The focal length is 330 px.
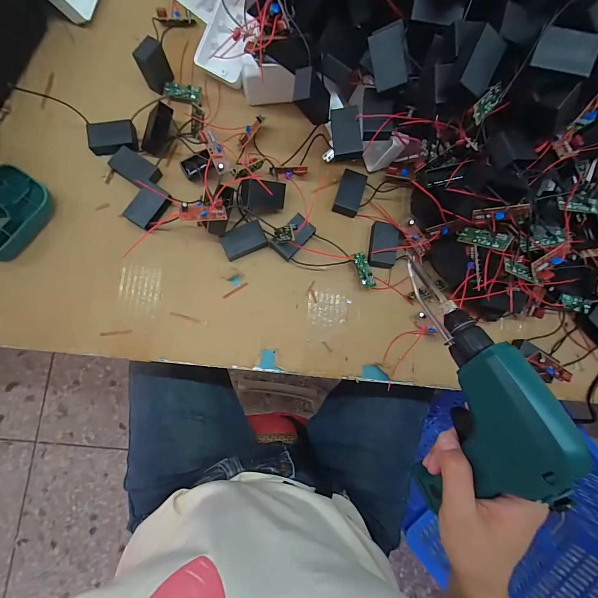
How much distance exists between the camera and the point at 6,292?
34.8 cm

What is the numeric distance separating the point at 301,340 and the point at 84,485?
1061 millimetres

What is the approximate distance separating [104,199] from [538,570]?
1540 mm

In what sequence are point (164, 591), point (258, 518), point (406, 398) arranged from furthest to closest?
point (406, 398), point (258, 518), point (164, 591)

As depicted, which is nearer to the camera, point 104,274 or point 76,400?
point 104,274

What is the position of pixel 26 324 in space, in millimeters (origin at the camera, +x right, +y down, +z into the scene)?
(-289, 27, 347)

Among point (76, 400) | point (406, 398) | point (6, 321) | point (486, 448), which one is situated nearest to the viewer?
point (486, 448)

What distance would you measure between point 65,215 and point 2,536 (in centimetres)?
115.8

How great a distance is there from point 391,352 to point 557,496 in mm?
193

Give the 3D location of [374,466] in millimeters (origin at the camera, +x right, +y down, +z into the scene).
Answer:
(112, 250, 488)

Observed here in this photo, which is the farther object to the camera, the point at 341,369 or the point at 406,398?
the point at 406,398

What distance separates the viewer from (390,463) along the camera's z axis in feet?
1.59

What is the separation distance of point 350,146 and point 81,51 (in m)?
0.35

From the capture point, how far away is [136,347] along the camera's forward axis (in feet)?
1.15

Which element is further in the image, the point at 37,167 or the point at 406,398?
the point at 406,398

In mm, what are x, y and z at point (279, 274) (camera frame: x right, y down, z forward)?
(-23, -28, 376)

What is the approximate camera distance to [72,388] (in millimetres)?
1032

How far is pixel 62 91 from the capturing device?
387mm

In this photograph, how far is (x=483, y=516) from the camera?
0.768 ft

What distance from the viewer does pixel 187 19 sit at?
1.310ft

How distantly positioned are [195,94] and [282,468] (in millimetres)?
473

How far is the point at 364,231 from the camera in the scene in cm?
38.8

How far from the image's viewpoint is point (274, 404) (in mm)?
1086
